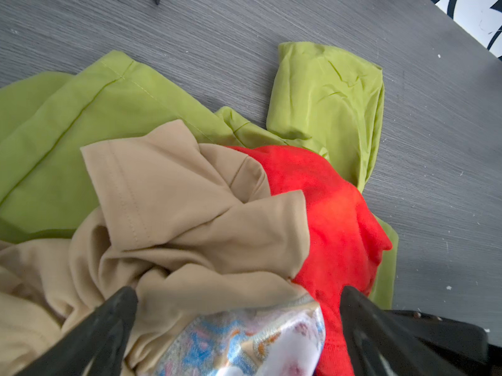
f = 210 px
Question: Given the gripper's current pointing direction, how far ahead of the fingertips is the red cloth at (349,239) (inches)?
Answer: approx. 2.7 in

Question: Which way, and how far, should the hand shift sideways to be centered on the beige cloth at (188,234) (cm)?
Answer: left 2.6 cm

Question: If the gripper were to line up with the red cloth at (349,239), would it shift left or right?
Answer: right

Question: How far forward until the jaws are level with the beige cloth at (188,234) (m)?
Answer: approx. 0.035 m

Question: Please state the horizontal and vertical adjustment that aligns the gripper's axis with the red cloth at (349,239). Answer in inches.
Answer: right 3.7 in and down 1.2 in

